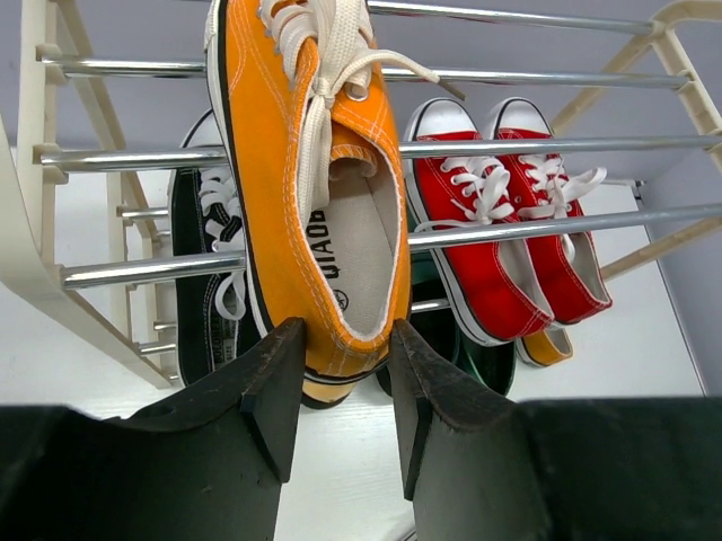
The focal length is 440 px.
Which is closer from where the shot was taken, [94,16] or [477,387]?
[477,387]

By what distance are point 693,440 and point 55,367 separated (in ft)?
1.889

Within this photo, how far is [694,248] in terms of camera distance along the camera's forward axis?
29.40 inches

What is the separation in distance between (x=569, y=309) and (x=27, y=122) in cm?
39.1

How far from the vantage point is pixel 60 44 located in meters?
0.229

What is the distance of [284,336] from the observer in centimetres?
12.2

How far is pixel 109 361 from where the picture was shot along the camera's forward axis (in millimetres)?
490

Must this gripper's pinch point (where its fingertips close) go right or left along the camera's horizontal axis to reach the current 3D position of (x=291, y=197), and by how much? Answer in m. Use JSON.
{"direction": "left", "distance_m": 0.018}

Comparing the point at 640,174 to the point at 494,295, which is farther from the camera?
the point at 640,174

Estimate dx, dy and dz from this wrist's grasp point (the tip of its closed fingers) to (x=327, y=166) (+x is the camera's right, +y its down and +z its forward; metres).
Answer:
(-0.007, -0.056, 0.009)

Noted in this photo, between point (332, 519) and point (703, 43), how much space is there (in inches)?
27.31

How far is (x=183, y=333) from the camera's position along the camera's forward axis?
1.000 ft

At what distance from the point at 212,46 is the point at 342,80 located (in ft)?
0.200

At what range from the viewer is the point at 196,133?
1.200ft

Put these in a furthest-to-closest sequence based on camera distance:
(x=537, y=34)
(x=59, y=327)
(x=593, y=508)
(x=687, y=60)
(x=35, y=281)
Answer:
(x=59, y=327) → (x=537, y=34) → (x=687, y=60) → (x=35, y=281) → (x=593, y=508)

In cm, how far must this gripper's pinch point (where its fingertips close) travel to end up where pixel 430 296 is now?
35.3

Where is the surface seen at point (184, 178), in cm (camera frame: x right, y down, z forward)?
(-14.3, -7.8, 34.9)

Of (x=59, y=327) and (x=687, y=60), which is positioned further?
(x=59, y=327)

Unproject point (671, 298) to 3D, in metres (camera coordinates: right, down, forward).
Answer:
(0.525, 0.036, 0.745)

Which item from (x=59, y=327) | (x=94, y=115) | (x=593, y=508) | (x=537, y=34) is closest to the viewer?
(x=593, y=508)

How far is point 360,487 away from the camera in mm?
513

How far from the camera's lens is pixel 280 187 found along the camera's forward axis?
0.150 m

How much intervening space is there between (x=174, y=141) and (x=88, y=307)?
1.322 ft

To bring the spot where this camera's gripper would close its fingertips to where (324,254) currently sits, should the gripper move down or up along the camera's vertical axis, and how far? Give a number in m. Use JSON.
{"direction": "up", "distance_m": 0.025}

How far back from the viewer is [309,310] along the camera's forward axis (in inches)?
5.68

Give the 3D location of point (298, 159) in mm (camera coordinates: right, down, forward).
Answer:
(-22, -39, 147)

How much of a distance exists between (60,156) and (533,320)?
1.065 feet
